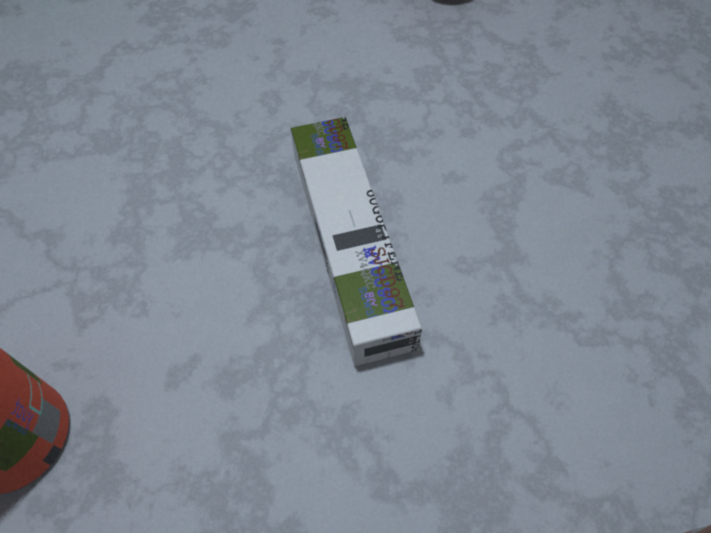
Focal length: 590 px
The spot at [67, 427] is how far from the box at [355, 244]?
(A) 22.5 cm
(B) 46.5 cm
A
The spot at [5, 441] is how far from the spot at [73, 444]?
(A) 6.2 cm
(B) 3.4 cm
A
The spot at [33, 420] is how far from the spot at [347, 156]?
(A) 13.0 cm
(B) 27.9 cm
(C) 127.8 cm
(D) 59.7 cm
B
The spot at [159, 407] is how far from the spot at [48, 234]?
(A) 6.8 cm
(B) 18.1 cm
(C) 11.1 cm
B
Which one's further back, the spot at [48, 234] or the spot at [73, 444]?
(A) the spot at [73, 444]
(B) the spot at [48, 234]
B
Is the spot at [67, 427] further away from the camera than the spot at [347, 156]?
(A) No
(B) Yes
A
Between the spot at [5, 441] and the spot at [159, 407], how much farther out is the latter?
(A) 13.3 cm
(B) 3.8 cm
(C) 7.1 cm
C
